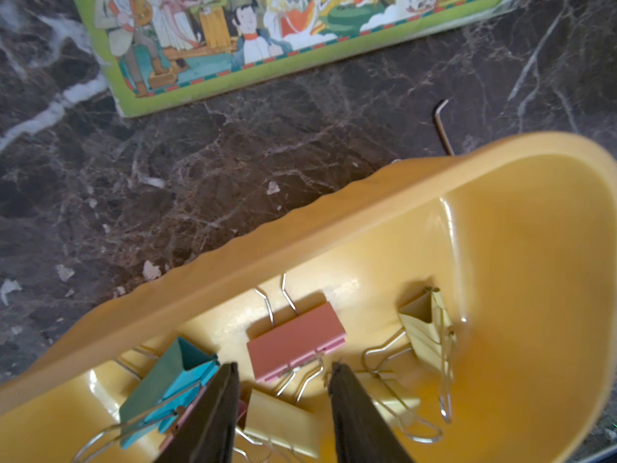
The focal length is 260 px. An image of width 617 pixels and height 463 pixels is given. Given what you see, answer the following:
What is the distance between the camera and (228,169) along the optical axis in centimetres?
11.7

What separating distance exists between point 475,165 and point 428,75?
8.0cm

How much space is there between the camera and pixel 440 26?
11.3 cm

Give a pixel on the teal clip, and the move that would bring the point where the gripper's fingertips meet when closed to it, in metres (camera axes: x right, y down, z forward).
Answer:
[167,381], offset (-0.058, 0.016, 0.022)

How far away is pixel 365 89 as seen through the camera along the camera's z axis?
4.89 inches

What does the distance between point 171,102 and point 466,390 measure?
222 millimetres

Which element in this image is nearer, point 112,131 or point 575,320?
point 112,131

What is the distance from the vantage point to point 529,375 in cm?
15.2

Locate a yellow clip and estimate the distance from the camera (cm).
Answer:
(280, 417), 14.8 cm

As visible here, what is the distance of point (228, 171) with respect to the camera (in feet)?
0.384

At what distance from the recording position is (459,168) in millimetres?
73

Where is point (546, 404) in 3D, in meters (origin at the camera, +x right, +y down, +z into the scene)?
(0.121, 0.083, 0.145)

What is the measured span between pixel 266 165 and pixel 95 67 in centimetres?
7.5

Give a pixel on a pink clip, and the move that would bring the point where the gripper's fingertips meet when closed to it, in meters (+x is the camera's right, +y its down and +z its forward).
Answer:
[296, 340], offset (0.002, 0.004, 0.043)

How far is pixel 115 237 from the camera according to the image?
0.111 metres

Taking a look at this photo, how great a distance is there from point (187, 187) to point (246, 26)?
6.6 cm

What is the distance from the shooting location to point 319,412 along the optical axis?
169 millimetres

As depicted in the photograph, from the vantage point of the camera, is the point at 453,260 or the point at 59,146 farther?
the point at 453,260

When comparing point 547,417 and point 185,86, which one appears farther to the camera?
point 547,417

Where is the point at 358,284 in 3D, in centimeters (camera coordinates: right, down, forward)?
(2.8, 2.8, 15.1)
